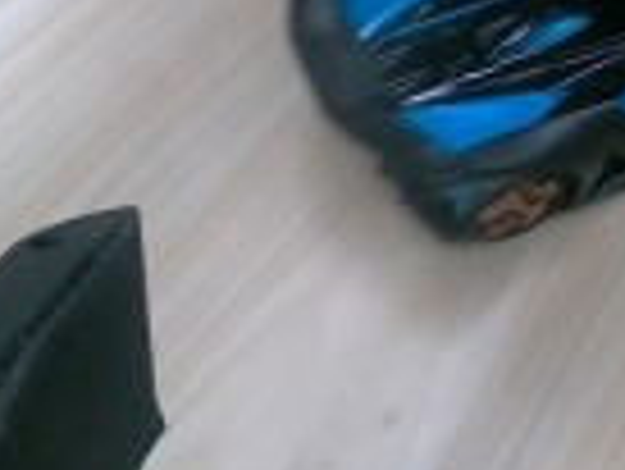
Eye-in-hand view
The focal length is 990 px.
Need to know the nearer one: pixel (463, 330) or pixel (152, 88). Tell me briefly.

Should be pixel (463, 330).

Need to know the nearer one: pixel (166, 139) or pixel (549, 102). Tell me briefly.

Should be pixel (549, 102).

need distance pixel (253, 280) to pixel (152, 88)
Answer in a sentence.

I get 2.2 inches.

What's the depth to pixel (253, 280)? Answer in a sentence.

The camera is 8.0 inches from pixel (253, 280).

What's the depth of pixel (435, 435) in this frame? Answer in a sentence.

I'd estimate 7.2 inches.

